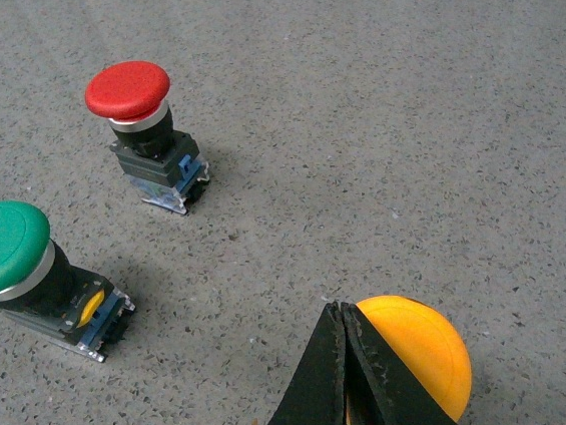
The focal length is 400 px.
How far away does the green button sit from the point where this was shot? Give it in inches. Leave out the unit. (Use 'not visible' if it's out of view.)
5.2
